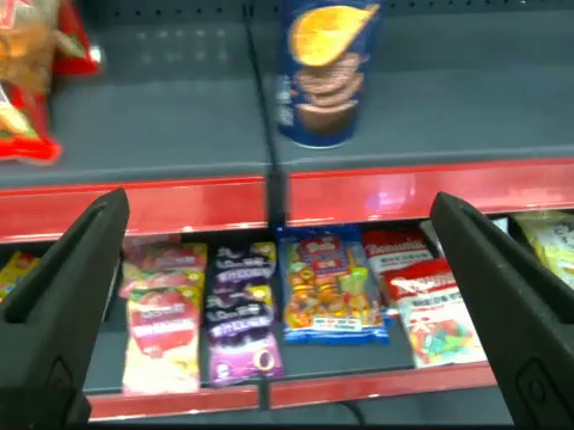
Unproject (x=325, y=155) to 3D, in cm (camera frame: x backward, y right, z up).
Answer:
(-30.0, 2.8, 4.4)

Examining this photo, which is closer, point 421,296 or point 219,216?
point 219,216

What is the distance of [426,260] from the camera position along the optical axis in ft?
2.377

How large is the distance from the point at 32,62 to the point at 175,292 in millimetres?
419

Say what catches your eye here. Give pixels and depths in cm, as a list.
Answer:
- blue can [323, 72]: 26.0 cm

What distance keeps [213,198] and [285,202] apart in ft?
0.179

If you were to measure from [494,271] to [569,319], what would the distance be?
0.059ft

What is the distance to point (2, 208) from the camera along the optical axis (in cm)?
26.9

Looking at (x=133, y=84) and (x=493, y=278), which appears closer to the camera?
(x=493, y=278)

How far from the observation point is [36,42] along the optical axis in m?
0.309

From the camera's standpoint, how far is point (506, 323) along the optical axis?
0.097 meters

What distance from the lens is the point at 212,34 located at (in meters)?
0.471

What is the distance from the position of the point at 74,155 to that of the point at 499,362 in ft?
1.004

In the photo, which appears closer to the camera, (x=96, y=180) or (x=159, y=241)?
(x=96, y=180)

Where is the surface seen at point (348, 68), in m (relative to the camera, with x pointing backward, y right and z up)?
(-0.261, 0.039, 0.095)

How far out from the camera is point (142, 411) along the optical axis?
583 mm

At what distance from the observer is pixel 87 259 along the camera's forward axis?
0.091 meters

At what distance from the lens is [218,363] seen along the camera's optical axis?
1.957 feet
